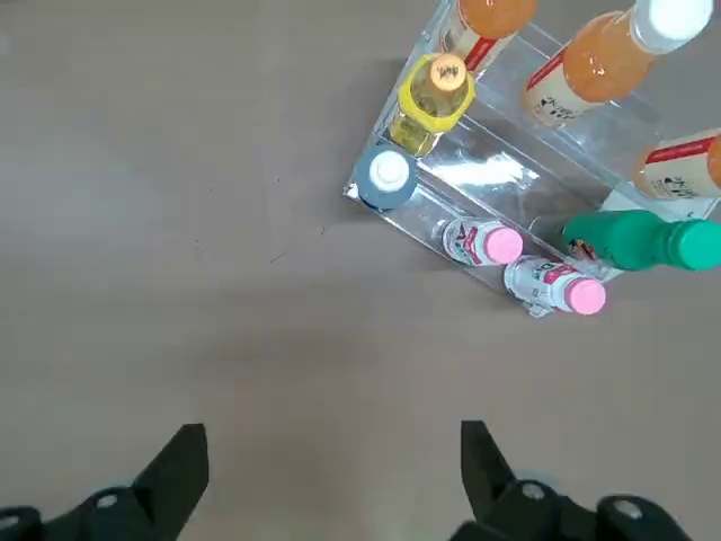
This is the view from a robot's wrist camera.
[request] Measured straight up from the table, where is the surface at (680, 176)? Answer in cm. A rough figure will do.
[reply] 25 cm.
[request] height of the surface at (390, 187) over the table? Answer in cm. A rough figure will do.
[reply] 21 cm.
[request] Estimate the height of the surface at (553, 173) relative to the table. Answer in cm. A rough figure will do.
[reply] 9 cm.
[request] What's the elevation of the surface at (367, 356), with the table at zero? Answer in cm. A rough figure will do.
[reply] 0 cm.
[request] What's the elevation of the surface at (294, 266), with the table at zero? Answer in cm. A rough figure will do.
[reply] 0 cm.
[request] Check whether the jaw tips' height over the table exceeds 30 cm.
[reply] Yes.
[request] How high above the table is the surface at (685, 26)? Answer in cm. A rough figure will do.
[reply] 38 cm.
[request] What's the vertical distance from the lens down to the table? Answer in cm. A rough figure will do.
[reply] 66 cm.
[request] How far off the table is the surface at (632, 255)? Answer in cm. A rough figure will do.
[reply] 22 cm.
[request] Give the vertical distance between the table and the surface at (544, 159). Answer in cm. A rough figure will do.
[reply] 11 cm.
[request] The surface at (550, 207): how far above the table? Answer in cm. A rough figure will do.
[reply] 8 cm.
